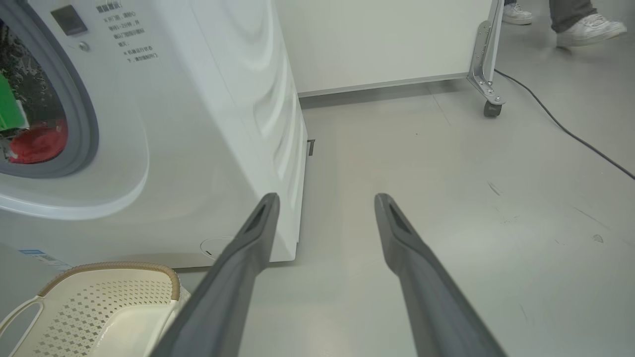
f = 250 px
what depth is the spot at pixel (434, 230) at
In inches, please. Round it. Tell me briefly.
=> Maybe 19 in.
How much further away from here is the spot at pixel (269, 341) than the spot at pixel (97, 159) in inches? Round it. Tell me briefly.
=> Around 4 in, I think.
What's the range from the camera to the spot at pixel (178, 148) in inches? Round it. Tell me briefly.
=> I'd say 10 in.
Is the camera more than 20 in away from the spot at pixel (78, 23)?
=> no
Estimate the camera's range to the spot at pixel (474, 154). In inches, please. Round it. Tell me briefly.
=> About 24 in from the camera.
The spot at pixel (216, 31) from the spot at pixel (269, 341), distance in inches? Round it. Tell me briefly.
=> It's about 18 in.
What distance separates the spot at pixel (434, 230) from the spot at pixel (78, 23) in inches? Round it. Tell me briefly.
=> About 23 in apart.
